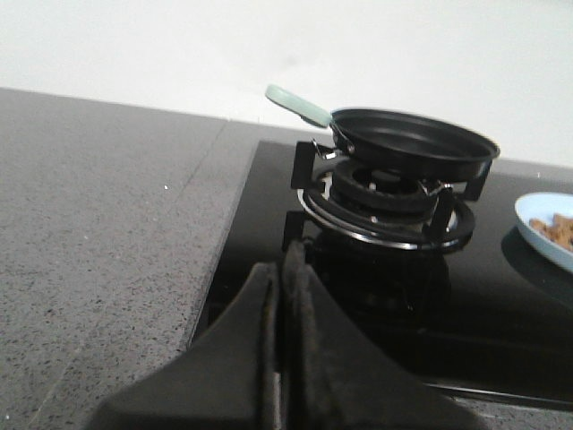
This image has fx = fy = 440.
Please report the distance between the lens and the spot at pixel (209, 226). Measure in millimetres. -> 396 millimetres
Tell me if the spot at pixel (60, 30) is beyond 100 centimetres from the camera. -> no
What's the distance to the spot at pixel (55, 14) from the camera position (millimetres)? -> 657 millimetres
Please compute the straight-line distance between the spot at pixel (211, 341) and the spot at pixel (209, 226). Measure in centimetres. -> 32.4 centimetres
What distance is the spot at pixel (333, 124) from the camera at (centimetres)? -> 39.4 centimetres
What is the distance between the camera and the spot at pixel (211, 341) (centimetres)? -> 7.7 centimetres
